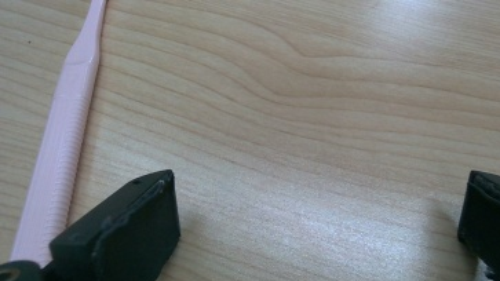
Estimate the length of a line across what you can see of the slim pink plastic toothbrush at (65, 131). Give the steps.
Actual size ≈ 1.5 cm
Edges: (46, 127), (84, 136)
Size in the image = sqrt((84 - 46)^2 + (136 - 127)^2) = 39 px
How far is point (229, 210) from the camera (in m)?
0.10
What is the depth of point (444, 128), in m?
0.12
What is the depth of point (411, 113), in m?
0.12
